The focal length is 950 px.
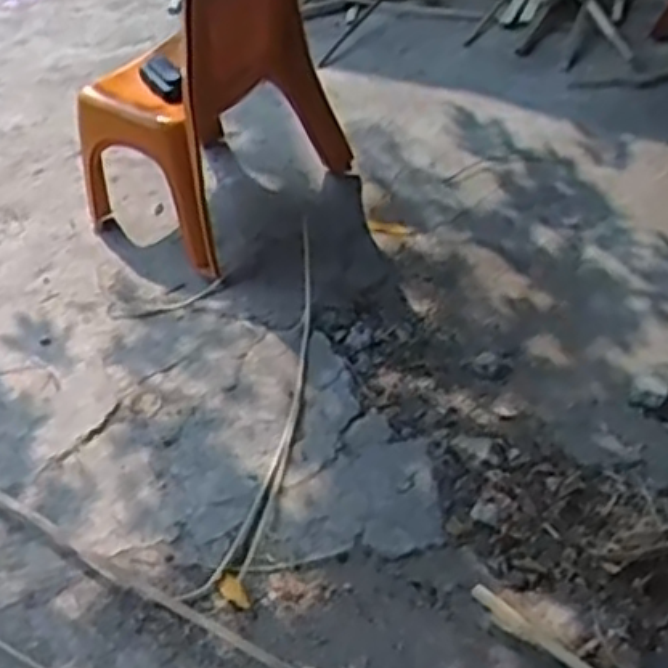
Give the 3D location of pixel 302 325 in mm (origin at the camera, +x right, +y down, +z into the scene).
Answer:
(-45, -13, 1367)

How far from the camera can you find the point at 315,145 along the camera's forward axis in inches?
69.03

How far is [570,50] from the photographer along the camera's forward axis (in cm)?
254.0

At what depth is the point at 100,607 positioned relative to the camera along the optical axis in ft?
3.32

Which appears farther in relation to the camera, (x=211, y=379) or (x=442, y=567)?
(x=211, y=379)

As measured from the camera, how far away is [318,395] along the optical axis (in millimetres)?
1257

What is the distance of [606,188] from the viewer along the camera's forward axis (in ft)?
6.03

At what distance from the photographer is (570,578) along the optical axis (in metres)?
1.07

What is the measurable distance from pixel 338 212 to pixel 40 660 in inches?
37.04

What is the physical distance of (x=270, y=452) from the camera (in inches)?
46.82

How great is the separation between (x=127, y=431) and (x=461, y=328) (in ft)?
1.70

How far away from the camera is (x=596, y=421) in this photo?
130.0 cm

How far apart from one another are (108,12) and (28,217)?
44.57 inches

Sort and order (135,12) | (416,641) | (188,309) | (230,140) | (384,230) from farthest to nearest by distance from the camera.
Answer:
(135,12)
(230,140)
(384,230)
(188,309)
(416,641)

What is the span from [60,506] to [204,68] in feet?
2.21

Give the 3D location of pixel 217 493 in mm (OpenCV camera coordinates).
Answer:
(-140, 193, 1140)

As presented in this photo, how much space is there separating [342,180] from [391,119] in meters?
0.36

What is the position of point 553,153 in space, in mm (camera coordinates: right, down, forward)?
(440, -363, 1955)

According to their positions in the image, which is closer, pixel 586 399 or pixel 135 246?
pixel 586 399

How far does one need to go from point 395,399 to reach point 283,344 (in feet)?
0.58

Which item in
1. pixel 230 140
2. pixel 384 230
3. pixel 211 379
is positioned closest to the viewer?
pixel 211 379

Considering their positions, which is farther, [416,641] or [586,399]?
[586,399]

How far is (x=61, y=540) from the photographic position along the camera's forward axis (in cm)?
107.5
